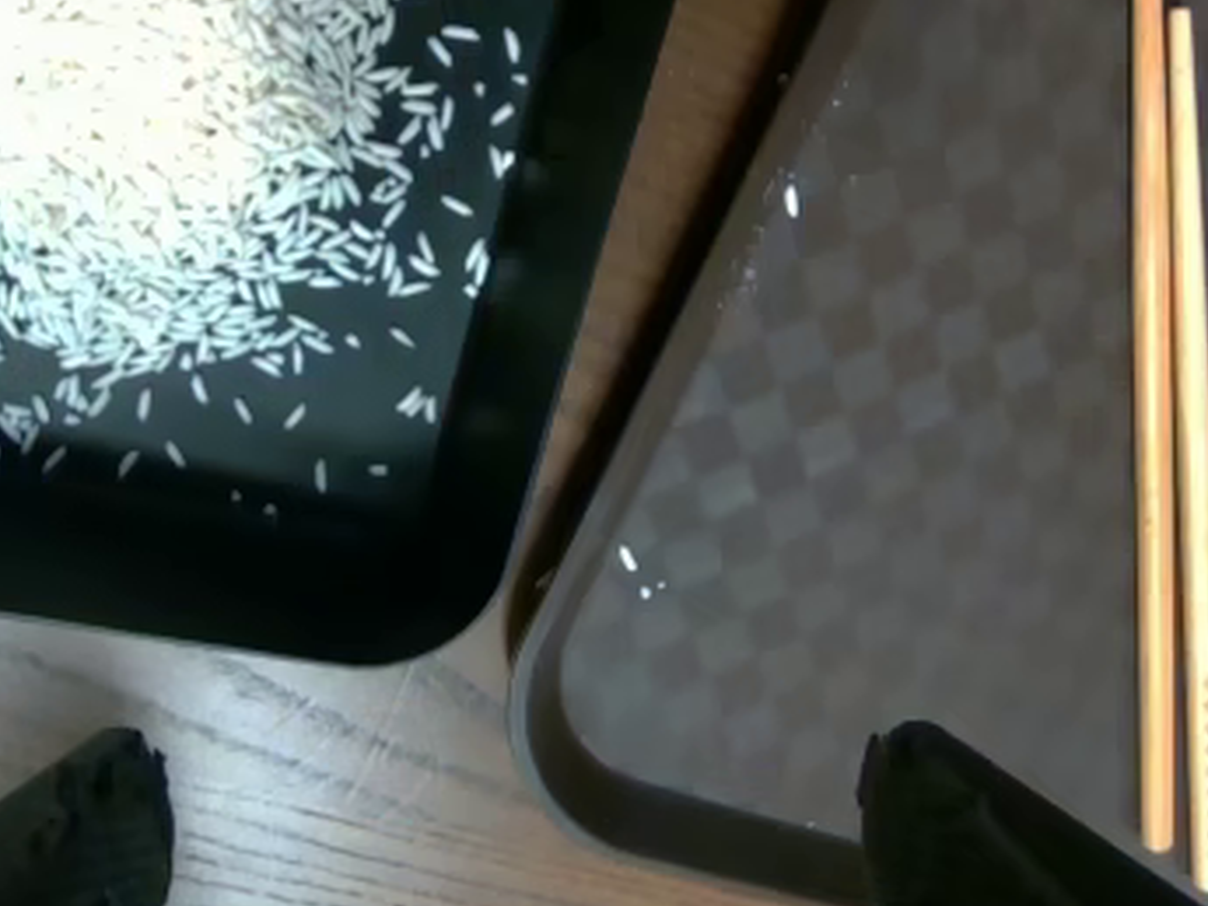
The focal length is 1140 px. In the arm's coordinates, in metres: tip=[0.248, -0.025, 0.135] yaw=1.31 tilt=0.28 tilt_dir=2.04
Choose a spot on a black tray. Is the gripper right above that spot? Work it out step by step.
Black tray: at (344, 578)
Where the gripper would land: (353, 366)
Error right in the picture ~ -0.004 m
Error up in the picture ~ -0.043 m
Picture right, in the arm's axes = (cos(yaw), sin(yaw)) = (cos(1.31), sin(1.31)) = (0.258, 0.966)
Picture up, in the arm's axes = (-sin(yaw), cos(yaw)) = (-0.966, 0.258)
Move = error right * picture right + error up * picture up = -0.004 * (0.258, 0.966) + (-0.043) * (-0.966, 0.258) = (0.041, -0.015) m
New position = tip + move = (0.248, -0.025) + (0.041, -0.015) = (0.289, -0.040) m
Length of the move = sqrt(0.041**2 + (-0.015)**2) = 0.044 m
Lined up (within 0.02 m)? 0.044 >= 0.02, so no
